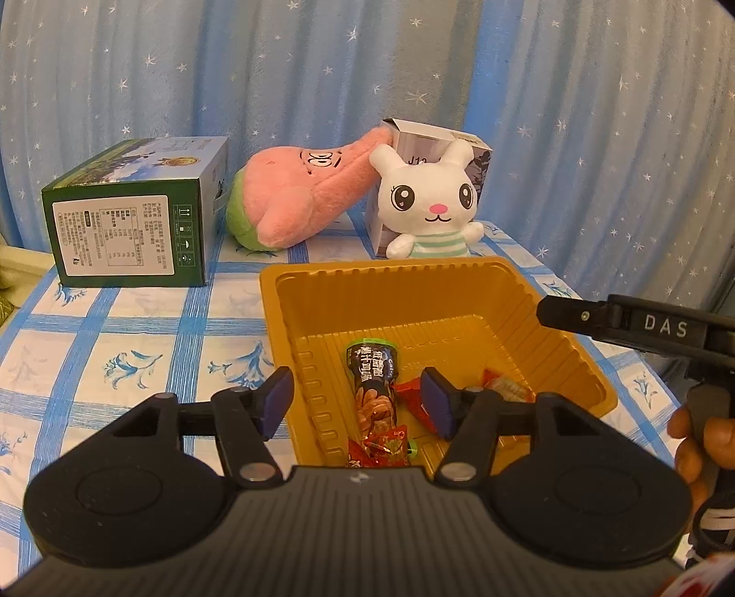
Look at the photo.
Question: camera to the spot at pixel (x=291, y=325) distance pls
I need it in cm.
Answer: 30.2

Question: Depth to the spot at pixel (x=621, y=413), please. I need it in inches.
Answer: 11.5

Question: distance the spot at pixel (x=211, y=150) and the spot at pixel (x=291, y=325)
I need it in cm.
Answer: 27.9

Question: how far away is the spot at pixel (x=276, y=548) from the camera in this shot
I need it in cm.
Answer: 4.0

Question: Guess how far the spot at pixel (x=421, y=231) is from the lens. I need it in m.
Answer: 0.382

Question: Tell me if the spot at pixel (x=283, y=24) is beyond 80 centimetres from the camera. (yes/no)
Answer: no

